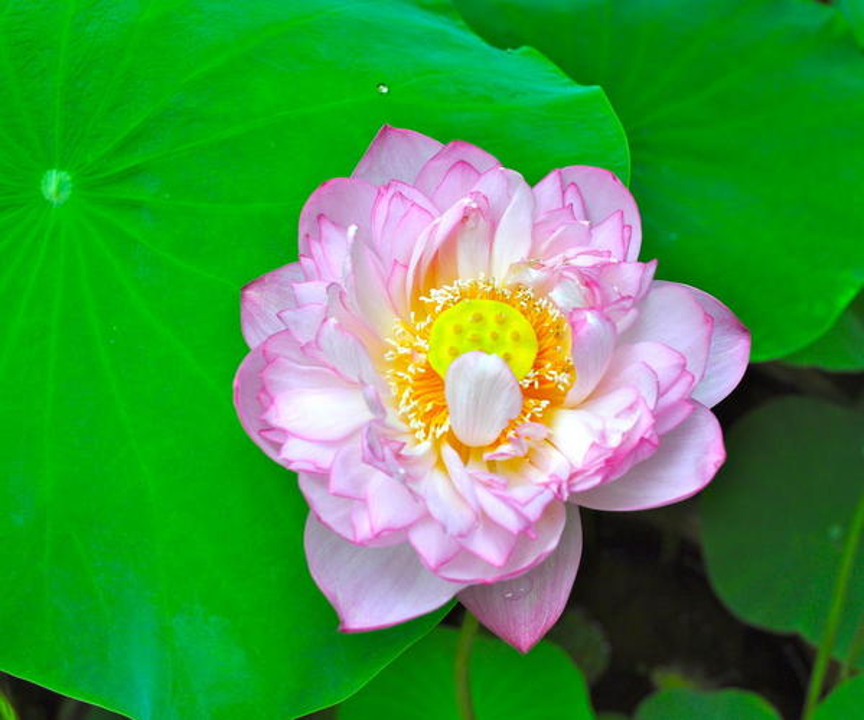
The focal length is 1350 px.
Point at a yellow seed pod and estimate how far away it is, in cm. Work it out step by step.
Location: (482, 335)
Edge pixels: (430, 332), (535, 338)
Span in the image = √((535 - 430)² + (338 - 332)²) = 105 px
Actual span ≈ 3.3 cm
Distance = focal length × actual span / span in the image = 1350 × 3.3 / 105 = 42.4 cm
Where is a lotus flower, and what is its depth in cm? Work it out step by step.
Location: (478, 383)
Edge pixels: (335, 608), (603, 170)
Span in the image = √((603 - 335)² + (608 - 170)²) = 513 px
Actual span ≈ 15.3 cm
Distance = focal length × actual span / span in the image = 1350 × 15.3 / 513 = 40.3 cm
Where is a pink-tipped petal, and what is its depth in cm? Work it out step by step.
Location: (372, 580)
Edge pixels: (306, 554), (439, 606)
Span in the image = √((439 - 306)² + (606 - 554)²) = 143 px
Actual span ≈ 4.2 cm
Distance = focal length × actual span / span in the image = 1350 × 4.2 / 143 = 39.7 cm
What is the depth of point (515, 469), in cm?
40.2
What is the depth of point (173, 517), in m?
0.421
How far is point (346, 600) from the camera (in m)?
0.394
